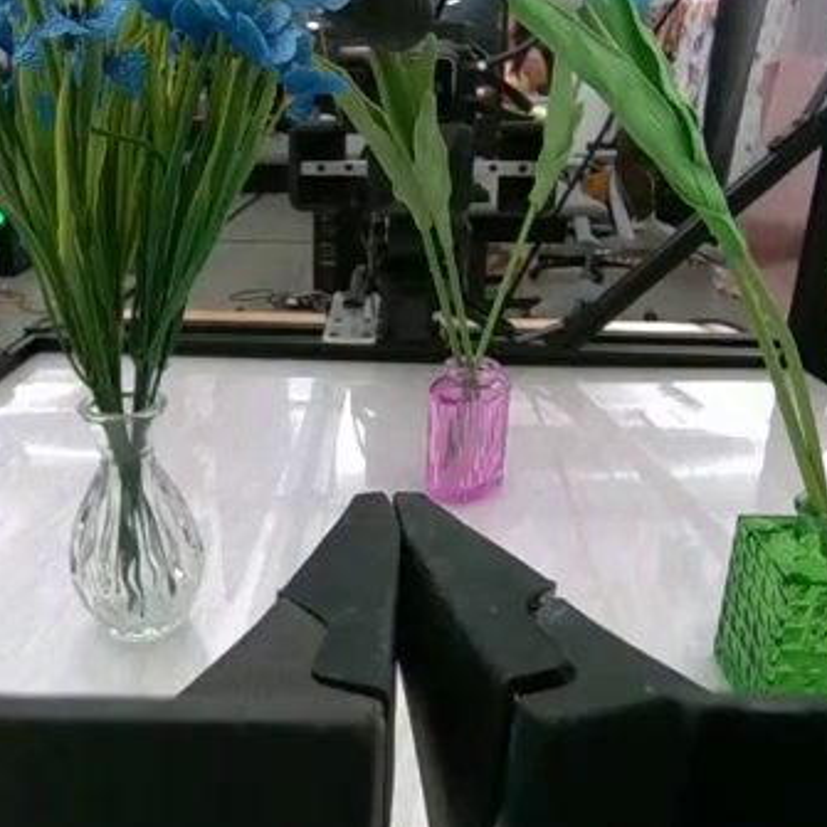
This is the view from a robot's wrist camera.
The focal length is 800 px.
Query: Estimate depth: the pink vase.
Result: It's 19.2in away.
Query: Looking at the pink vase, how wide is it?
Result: That'd be about 1.9in.
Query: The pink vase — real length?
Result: Around 3.2in, longest side.
